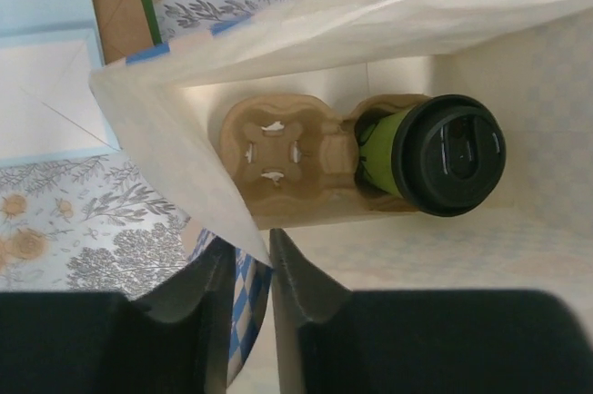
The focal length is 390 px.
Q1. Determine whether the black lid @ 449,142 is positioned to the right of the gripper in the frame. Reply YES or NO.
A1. YES

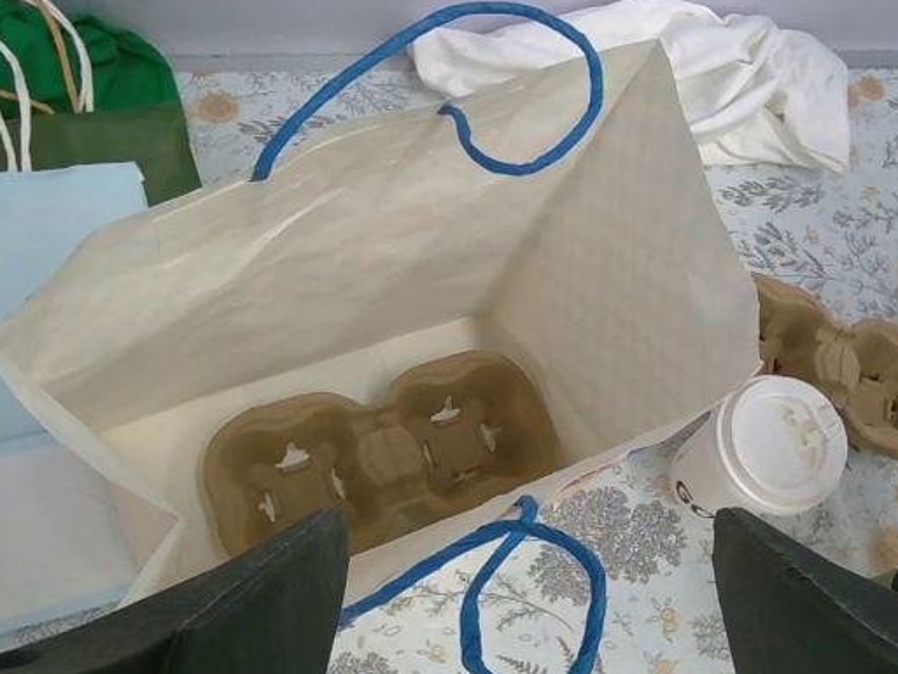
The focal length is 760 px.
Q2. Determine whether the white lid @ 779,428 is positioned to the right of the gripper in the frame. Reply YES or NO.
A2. YES

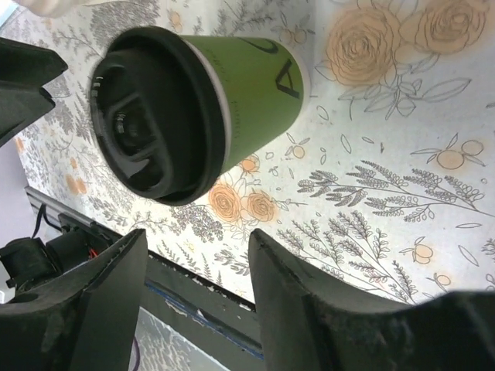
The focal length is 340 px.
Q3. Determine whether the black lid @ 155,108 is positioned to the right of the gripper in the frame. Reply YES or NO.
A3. NO

